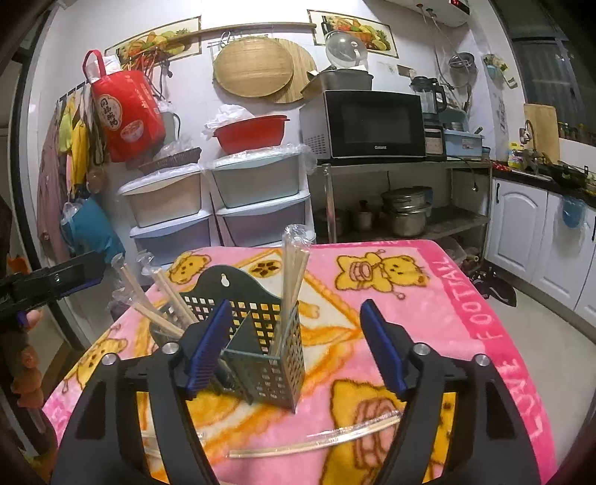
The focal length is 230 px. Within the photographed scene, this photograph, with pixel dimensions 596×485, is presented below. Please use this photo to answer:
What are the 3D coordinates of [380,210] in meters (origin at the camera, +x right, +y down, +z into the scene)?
(0.426, -0.173, 1.088)

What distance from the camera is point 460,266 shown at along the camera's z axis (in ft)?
3.424

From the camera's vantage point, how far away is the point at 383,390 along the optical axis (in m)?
0.227

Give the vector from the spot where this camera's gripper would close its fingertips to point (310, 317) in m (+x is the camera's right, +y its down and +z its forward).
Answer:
(0.024, 0.089, 0.256)

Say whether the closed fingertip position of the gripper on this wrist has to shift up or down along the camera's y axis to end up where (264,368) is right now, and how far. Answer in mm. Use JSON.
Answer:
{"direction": "down", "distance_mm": 82}

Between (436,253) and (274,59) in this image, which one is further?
(274,59)

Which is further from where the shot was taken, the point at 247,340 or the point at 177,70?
the point at 177,70

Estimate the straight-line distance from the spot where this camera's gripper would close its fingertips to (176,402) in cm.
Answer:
8.8

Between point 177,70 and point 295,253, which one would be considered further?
point 177,70

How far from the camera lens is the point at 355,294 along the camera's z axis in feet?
1.403

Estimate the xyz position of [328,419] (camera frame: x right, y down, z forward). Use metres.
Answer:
(0.038, 0.200, 0.205)

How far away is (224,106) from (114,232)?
80.3 cm

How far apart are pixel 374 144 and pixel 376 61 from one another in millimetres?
798

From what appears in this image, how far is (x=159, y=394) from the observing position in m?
0.050

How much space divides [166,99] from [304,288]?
106.7 centimetres

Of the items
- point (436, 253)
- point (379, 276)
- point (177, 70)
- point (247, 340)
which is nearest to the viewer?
point (247, 340)

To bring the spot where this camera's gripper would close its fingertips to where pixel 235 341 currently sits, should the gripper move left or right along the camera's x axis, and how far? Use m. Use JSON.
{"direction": "left", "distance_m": 0.064}

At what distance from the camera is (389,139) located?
0.727 metres

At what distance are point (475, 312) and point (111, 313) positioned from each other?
135.0 cm

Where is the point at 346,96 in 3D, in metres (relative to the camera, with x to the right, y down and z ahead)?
(0.179, -0.523, 0.668)

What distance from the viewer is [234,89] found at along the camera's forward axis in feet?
2.778

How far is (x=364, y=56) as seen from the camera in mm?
870

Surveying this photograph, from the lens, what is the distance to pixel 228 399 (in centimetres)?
24.1

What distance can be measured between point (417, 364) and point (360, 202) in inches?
44.76

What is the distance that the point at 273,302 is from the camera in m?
0.249

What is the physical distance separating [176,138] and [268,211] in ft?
2.049

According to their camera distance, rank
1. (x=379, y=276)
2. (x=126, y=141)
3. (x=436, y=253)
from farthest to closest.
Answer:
(x=126, y=141) → (x=436, y=253) → (x=379, y=276)
